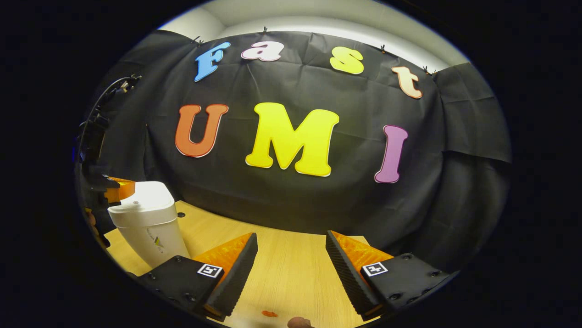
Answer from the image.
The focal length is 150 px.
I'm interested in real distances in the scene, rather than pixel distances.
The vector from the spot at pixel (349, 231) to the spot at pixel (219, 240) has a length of 24.8 inches.
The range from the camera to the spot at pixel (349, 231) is 25.6 inches.
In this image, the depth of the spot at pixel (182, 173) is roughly 25.8 inches.
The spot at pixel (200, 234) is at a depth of 18.6 inches.
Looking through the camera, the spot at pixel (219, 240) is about 18.9 inches away.
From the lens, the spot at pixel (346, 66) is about 23.3 inches away.
